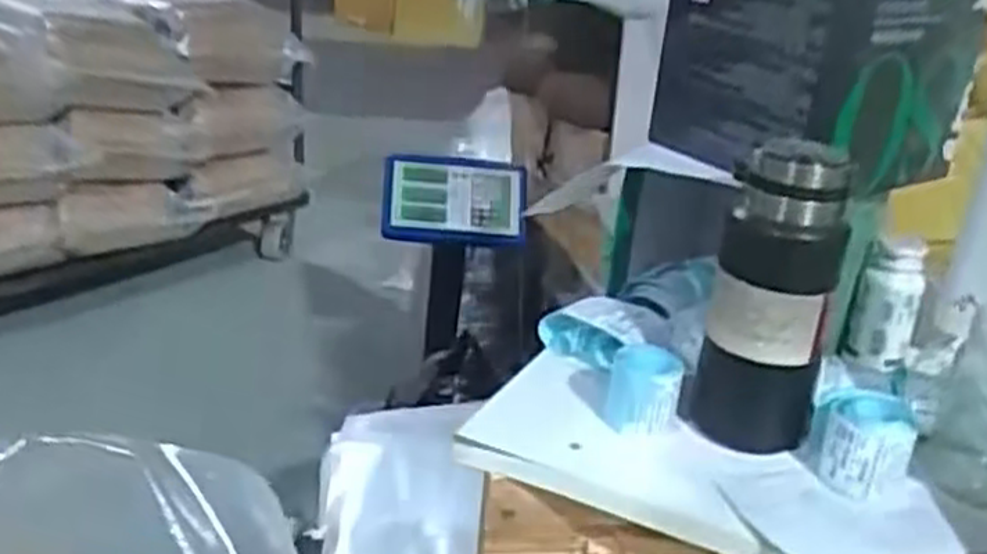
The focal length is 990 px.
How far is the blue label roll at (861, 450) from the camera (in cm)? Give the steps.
Opposite edges: (806, 443), (915, 443)
Actual size ~ 7.4 cm
Size in pixels = 915 - 806 = 109 px
Distance = focal length * actual size / size in pixels = 990 * 7.4 / 109 = 67.2 cm
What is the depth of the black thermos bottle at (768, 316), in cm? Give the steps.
Opposite edges: (807, 140), (738, 451)
Actual size ~ 22.0 cm
Size in pixels = sqrt((807 - 738)**2 + (451 - 140)**2) = 319 px
Distance = focal length * actual size / size in pixels = 990 * 22.0 / 319 = 68.3 cm
